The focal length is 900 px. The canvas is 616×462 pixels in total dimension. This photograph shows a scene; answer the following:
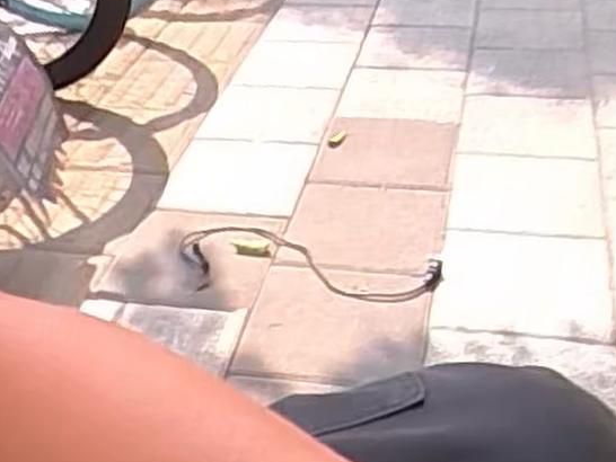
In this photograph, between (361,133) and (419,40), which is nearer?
(361,133)

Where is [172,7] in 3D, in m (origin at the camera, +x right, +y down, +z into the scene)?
(-0.338, -0.556, 2.253)

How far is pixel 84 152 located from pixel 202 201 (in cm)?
28.0

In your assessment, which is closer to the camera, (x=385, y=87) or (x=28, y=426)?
(x=28, y=426)

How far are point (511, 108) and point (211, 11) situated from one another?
86.7cm

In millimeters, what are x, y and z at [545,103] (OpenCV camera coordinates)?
(447, -241, 1703)

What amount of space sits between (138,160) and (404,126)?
49.0cm

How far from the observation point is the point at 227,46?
1987 millimetres

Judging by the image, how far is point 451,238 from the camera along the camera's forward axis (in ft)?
4.44

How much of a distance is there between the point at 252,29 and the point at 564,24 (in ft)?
2.33

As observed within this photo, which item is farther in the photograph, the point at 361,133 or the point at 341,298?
the point at 361,133

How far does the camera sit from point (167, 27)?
6.735 ft

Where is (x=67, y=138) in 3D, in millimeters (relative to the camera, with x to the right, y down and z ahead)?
(-445, -172, 1663)

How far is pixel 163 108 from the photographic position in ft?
5.84

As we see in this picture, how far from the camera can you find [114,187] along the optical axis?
1547mm

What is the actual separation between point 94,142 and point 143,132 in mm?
101

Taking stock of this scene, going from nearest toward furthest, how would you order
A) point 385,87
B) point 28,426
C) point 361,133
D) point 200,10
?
point 28,426 < point 361,133 < point 385,87 < point 200,10

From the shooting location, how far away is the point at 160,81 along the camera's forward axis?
6.131 feet

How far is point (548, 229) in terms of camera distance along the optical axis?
1.36 m

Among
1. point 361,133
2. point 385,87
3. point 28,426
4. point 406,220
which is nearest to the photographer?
point 28,426

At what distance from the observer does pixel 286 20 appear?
2.11m

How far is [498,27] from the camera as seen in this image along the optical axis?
6.589 feet

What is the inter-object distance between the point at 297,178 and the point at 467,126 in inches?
13.47
